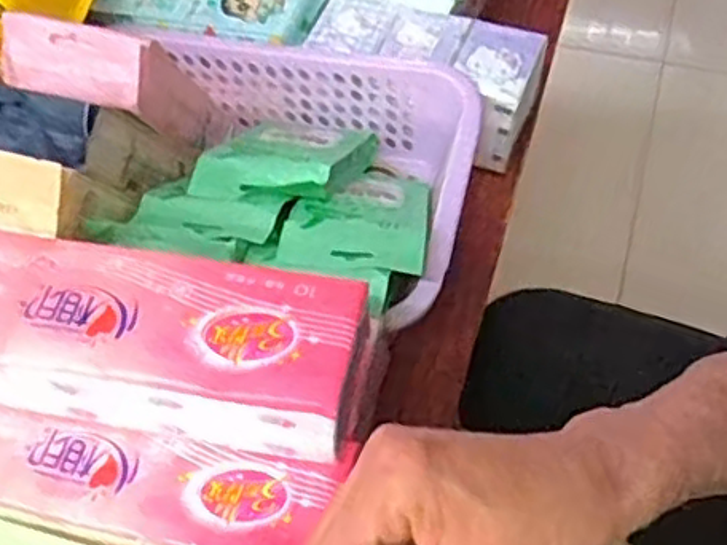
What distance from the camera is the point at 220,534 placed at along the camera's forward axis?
1.310ft

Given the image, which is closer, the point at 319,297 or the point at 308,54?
the point at 319,297

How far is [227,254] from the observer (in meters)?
0.49

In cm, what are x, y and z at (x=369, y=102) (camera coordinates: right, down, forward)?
(0.3, -12.1, 64.2)

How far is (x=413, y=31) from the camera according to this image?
64.7cm

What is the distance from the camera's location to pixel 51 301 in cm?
41.9

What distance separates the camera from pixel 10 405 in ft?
1.44

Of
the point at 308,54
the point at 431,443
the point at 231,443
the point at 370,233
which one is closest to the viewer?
the point at 431,443

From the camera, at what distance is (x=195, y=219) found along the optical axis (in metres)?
0.52

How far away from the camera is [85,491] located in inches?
16.41

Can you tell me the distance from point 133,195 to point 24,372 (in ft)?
0.53

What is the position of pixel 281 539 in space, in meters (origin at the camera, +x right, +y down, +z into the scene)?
(-0.037, 0.121, 0.397)

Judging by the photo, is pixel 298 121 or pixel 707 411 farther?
pixel 298 121

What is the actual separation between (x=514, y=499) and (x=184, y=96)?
39.1 centimetres

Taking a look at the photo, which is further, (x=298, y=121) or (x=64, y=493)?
(x=298, y=121)

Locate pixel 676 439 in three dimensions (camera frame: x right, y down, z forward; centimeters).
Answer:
(10.5, 5.6, 29.9)

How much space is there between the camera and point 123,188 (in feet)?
1.74

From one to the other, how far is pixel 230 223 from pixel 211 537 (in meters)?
0.19

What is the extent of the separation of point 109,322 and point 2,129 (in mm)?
154

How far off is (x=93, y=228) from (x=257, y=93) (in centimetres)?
22.4

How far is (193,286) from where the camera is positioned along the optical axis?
42.1 cm

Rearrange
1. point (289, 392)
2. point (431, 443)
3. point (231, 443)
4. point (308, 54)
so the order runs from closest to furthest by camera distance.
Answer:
1. point (431, 443)
2. point (289, 392)
3. point (231, 443)
4. point (308, 54)

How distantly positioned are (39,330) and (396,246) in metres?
0.20
